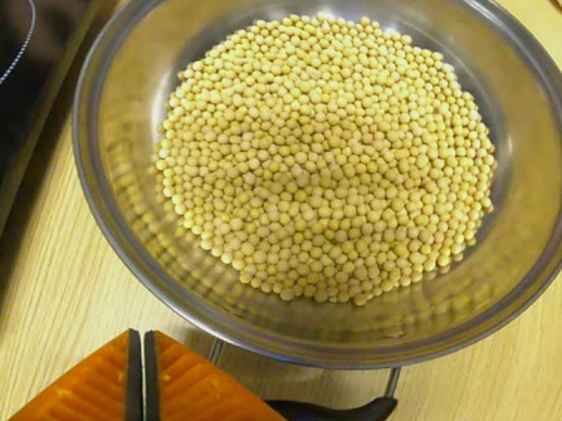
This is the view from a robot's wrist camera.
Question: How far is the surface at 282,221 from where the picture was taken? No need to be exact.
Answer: 0.20 m

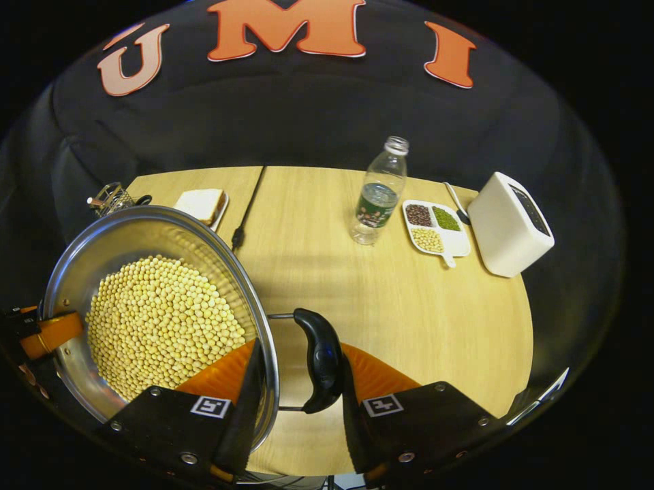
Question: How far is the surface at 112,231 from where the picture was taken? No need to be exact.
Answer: 0.14 m

